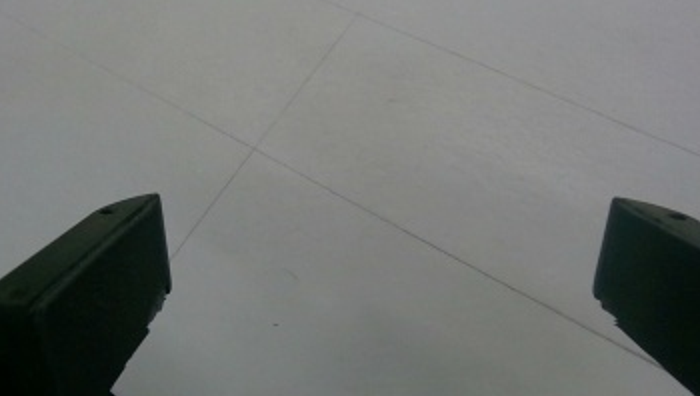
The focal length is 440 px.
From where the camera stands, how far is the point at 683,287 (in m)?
0.073

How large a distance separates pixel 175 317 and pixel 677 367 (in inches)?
6.18

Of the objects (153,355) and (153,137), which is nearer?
(153,355)

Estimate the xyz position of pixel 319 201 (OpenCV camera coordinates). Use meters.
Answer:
(-0.013, 0.001, 0.187)

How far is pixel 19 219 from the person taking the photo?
18.6cm

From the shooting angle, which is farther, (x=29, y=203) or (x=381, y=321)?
(x=29, y=203)

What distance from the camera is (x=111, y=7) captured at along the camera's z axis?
0.232 m

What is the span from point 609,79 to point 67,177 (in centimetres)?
25.7

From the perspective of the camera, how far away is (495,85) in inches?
8.16

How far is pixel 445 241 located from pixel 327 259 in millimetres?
49

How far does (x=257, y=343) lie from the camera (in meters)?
0.166

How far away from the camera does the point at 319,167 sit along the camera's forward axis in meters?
0.193

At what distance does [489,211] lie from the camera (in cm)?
18.4

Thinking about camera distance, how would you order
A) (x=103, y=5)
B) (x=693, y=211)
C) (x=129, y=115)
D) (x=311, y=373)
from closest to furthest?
(x=311, y=373), (x=693, y=211), (x=129, y=115), (x=103, y=5)

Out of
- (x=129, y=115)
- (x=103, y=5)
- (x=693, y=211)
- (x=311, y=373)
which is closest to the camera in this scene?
(x=311, y=373)

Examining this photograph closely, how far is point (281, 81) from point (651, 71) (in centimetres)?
17.8

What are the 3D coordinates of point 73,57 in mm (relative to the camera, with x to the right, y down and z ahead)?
(-144, -74, 220)

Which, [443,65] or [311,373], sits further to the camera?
[443,65]

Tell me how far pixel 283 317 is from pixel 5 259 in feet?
0.400

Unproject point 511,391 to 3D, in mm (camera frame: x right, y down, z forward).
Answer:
(58, 69, 158)

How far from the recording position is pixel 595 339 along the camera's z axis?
16.4cm

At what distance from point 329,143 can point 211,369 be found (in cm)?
10.5

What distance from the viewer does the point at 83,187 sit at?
19.1 centimetres
